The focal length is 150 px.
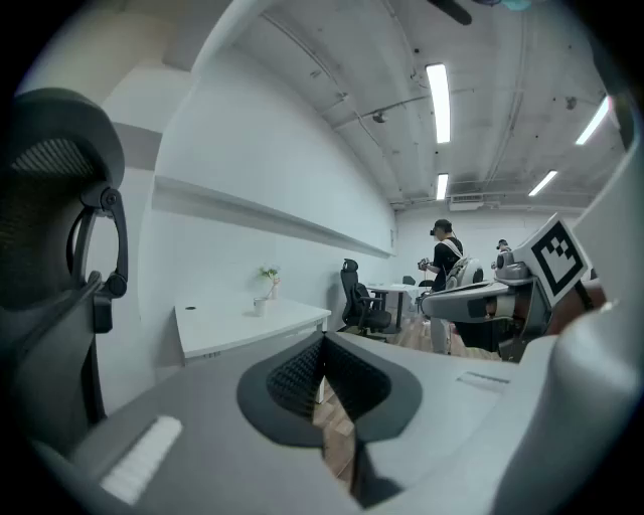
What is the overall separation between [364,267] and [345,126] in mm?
2478

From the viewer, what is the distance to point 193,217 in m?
0.796

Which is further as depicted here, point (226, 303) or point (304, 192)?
point (304, 192)

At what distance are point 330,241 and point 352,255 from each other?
2.210 ft

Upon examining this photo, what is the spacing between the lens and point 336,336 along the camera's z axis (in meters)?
0.100

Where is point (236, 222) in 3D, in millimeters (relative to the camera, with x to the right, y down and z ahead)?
(-639, -267, 1043)

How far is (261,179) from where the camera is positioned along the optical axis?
103.3 centimetres

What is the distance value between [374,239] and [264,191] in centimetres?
251.1

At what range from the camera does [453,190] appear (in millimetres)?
3427

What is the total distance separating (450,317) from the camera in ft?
0.436

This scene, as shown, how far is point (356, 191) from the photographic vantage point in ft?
7.981

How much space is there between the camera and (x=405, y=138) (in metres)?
2.227

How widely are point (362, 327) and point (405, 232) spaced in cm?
436.0

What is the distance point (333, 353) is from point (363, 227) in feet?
8.745

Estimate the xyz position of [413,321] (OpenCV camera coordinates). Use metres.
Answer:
(1.885, 1.310, 2.726)

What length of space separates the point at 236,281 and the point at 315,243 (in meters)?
0.980

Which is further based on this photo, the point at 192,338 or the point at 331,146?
the point at 331,146

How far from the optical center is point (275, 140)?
1.120 metres

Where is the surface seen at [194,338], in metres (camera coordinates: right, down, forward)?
(-0.467, 0.297, 0.422)

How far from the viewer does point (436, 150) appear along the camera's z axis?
7.630 feet

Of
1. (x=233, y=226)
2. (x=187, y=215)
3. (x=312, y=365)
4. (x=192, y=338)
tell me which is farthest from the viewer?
(x=233, y=226)

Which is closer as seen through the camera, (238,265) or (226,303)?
(226,303)

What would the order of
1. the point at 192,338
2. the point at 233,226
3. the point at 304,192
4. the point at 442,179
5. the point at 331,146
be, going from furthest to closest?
the point at 442,179, the point at 331,146, the point at 304,192, the point at 233,226, the point at 192,338
